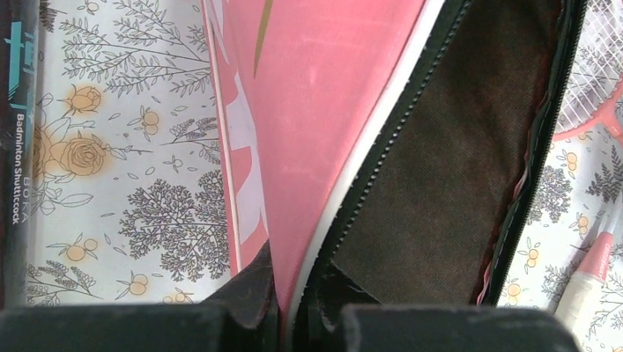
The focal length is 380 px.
Say the depth of the point at <186, 50>.
Answer: 27.6 cm
is the point at <260, 255> behind the point at <1, 325> depth-wise
Yes or no?
Answer: yes
So which is further, the point at <146, 209> or the point at <319, 245>?
Answer: the point at <146, 209>
What's the depth of the point at <477, 187> in this frame?
Answer: 29.3 cm
Camera distance of the point at <260, 297>?
Answer: 8.3 cm
